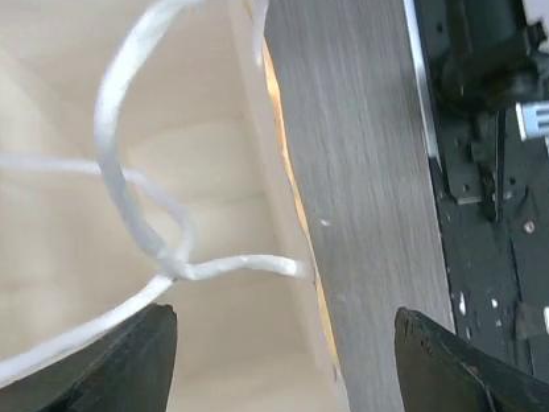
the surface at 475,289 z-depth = 43 centimetres
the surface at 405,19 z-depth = 47 centimetres
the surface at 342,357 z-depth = 43 centimetres
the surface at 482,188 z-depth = 44 centimetres
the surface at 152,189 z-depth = 43 centimetres
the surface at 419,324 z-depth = 12 centimetres
